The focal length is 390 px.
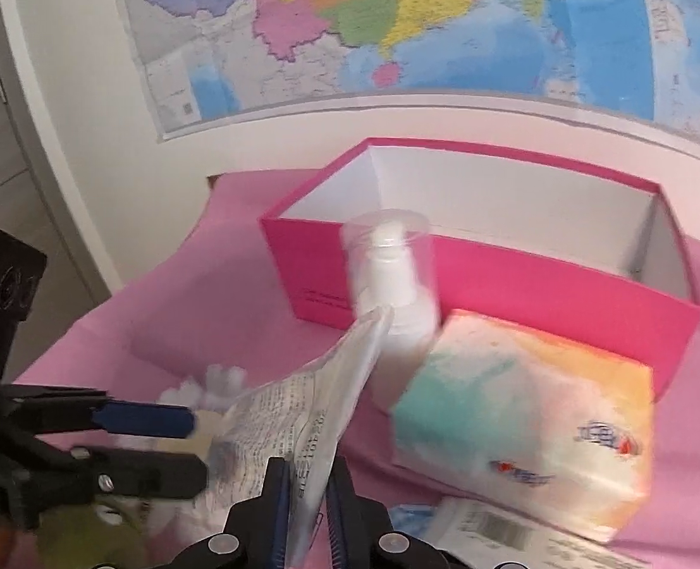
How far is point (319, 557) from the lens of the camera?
15.3 centimetres

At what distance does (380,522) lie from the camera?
3.05 inches

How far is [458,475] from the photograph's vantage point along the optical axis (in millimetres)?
161

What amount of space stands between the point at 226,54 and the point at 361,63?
0.22m

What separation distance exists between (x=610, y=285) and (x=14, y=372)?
5.092ft

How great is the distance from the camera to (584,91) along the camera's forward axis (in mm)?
275

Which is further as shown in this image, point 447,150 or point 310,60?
point 310,60

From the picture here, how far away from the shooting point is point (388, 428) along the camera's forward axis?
21.4 cm

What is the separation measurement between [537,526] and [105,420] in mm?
230

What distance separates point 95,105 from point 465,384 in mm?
1038

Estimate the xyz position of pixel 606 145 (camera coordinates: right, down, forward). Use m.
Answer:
(0.237, -0.142, 0.289)

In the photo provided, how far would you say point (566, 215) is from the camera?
315 millimetres

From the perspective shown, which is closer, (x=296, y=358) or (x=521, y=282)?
(x=521, y=282)

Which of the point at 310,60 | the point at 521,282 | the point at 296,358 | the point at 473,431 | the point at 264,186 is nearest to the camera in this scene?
the point at 473,431

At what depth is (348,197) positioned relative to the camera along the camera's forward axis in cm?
36.1

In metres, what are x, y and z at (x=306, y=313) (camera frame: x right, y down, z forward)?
(-0.035, 0.023, 0.309)

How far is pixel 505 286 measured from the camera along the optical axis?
0.646ft

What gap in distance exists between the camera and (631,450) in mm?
122

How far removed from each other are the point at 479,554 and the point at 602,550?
6.4cm

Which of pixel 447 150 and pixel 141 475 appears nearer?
pixel 141 475

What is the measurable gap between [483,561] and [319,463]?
0.09 metres

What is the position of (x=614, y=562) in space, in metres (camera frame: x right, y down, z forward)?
(0.123, 0.110, 0.109)

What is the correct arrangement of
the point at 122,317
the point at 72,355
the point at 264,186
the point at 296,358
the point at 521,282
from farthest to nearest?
the point at 264,186 > the point at 122,317 > the point at 72,355 > the point at 296,358 > the point at 521,282
